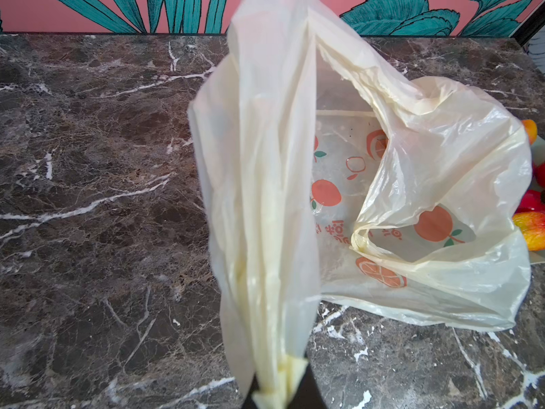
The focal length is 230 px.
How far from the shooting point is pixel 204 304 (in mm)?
268

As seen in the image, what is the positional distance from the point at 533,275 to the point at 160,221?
52.0 cm

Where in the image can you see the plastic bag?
(440, 159)

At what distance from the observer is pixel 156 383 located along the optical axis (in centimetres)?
23.8

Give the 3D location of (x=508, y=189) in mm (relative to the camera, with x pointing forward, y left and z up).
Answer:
(182, -199, 12)

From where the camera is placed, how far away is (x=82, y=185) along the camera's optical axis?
30.8cm

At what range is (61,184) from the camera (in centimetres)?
30.6

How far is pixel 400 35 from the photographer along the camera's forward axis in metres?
0.535

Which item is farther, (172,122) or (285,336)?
(172,122)

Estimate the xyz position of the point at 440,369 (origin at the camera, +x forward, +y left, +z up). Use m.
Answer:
(0.260, -0.195, -0.179)

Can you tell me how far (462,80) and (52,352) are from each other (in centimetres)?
75.9

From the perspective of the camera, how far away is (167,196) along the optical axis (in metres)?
0.312

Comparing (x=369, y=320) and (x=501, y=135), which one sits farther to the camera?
(x=369, y=320)

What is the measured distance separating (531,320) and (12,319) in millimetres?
607

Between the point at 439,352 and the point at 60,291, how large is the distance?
434 mm

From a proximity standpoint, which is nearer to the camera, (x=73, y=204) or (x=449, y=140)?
(x=449, y=140)

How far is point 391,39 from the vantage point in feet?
1.607

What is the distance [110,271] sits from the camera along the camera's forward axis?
0.273m
